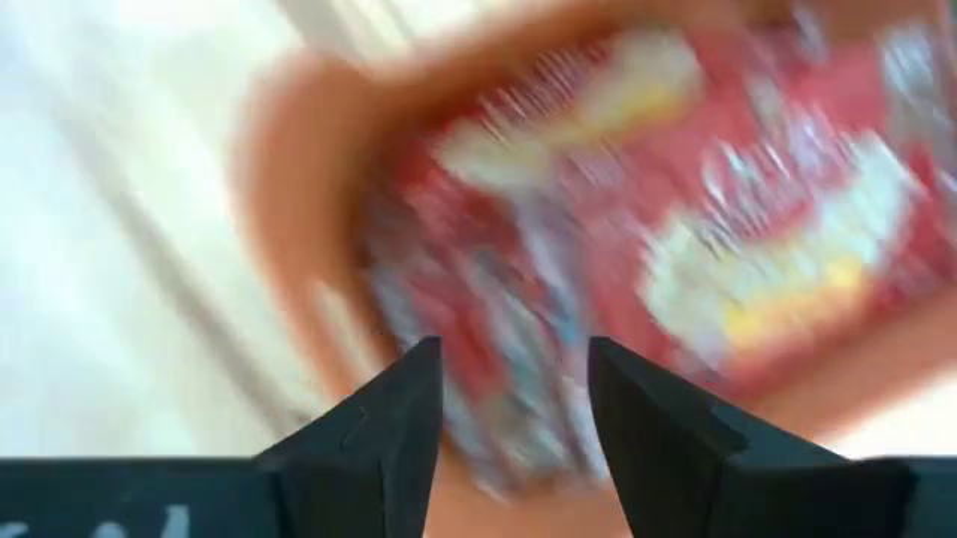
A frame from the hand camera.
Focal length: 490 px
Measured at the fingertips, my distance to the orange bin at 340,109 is 7.3 inches.
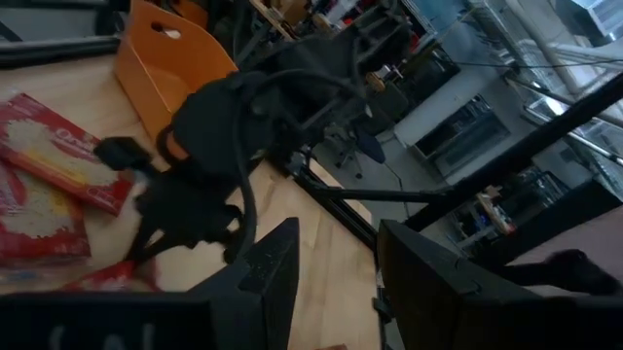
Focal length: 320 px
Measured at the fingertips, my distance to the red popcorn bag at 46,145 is 15.5 inches.
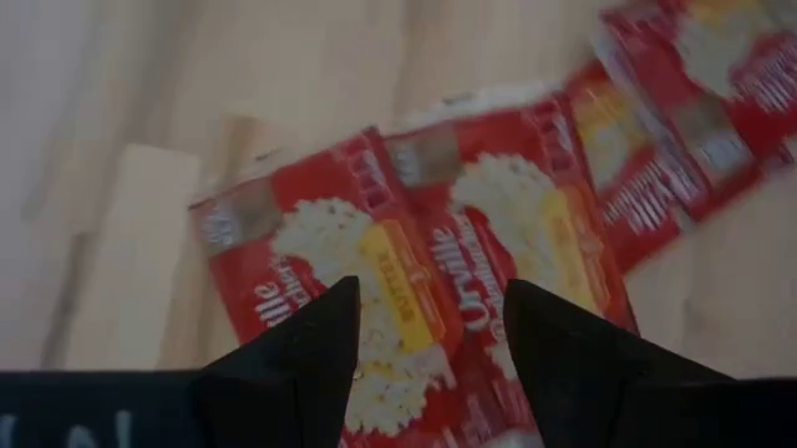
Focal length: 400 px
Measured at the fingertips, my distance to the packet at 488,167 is 4.7 inches.
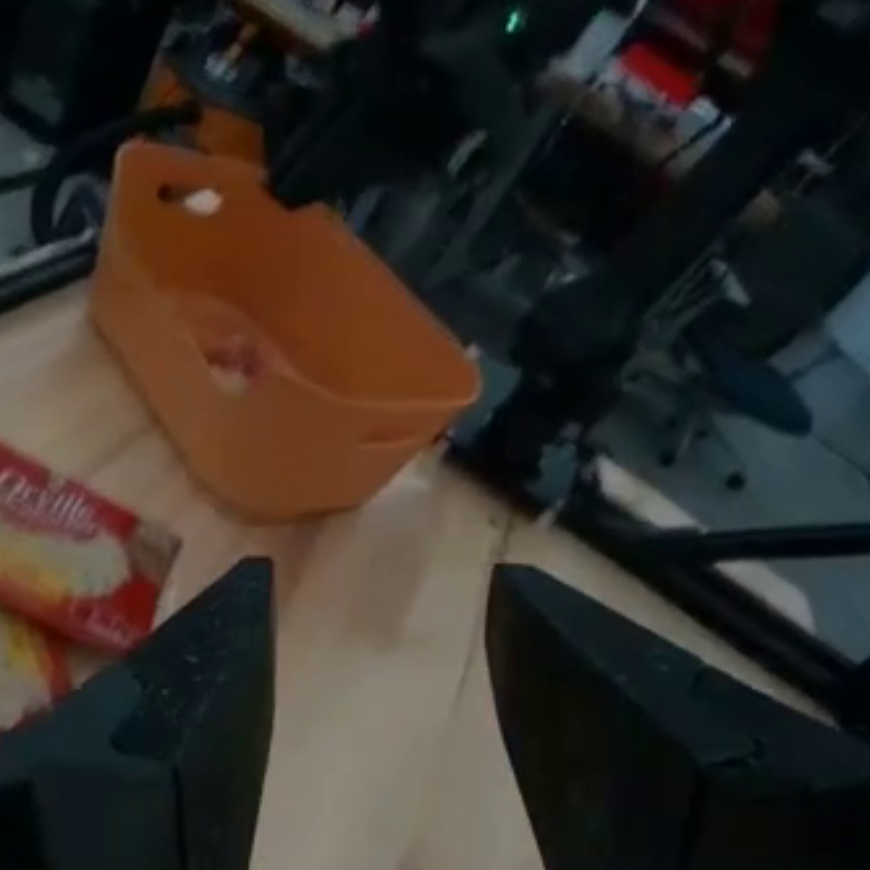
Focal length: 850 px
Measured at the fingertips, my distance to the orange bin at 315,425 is 15.1 inches.
